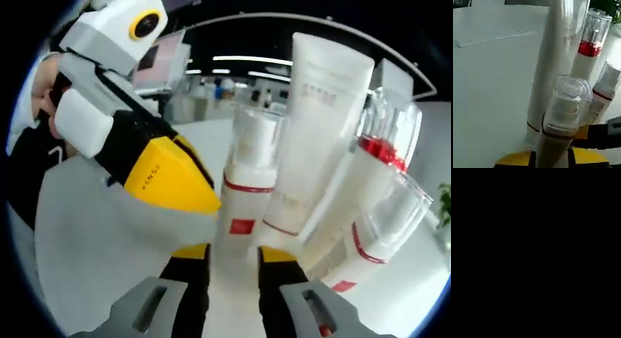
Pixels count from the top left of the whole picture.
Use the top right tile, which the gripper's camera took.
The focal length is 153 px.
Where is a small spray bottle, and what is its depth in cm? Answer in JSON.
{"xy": [606, 90], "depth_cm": 16.7}
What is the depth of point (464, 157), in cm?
14.6
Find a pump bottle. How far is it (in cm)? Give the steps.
Position in the image: (562, 122)
Edge pixels: (542, 119), (578, 130)
Size in pixels = √((578 - 542)² + (130 - 119)²) = 38 px
True size ≈ 3.0 cm
Depth = focal length × true size / size in pixels = 153 × 3.0 / 38 = 12.1 cm
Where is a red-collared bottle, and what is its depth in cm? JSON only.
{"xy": [587, 42], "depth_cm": 16.6}
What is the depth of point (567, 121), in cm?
11.4
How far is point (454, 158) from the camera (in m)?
0.138
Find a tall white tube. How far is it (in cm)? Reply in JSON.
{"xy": [554, 53], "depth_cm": 11.7}
